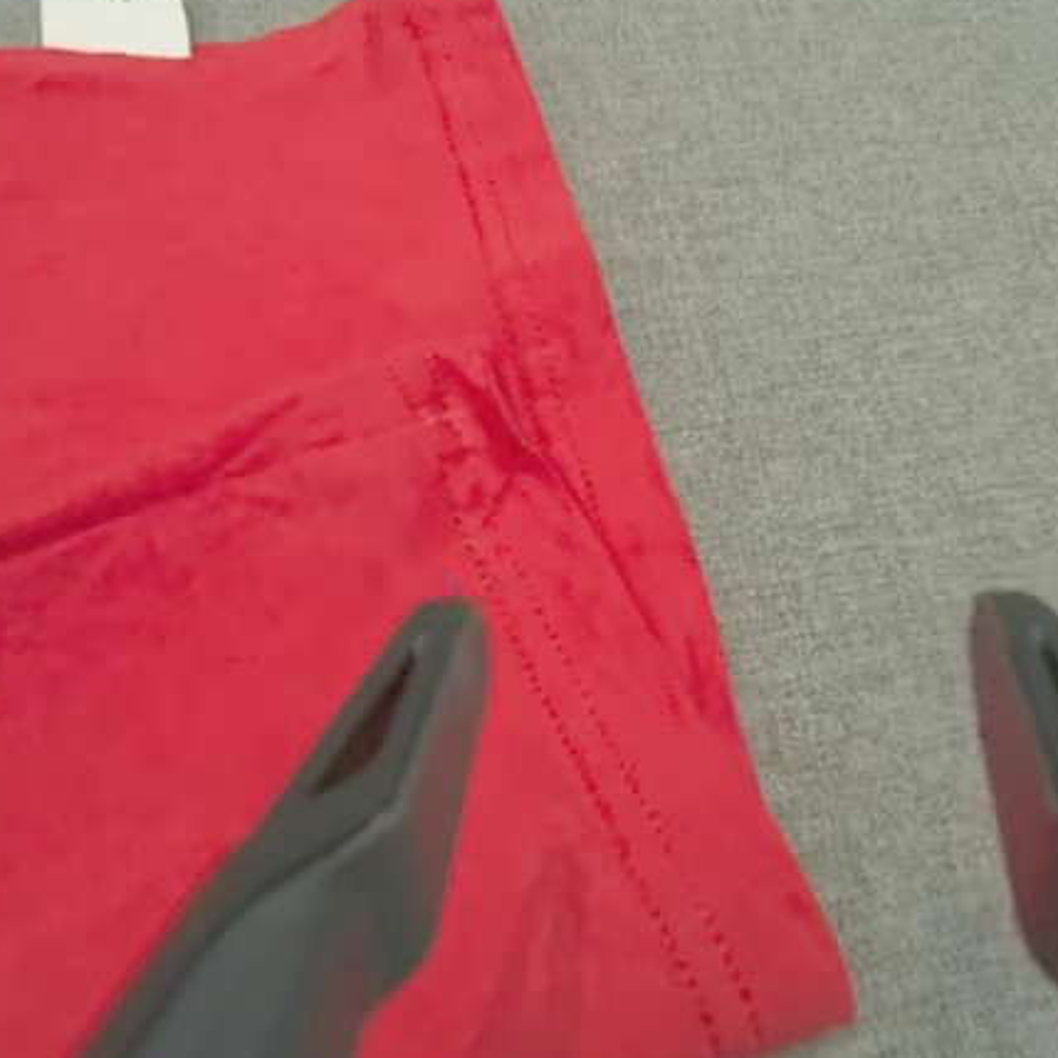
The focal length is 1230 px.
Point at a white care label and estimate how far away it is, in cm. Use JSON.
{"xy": [114, 8], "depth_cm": 23.8}
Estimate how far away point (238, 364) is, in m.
0.196
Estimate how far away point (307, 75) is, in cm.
23.3
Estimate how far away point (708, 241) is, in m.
0.222
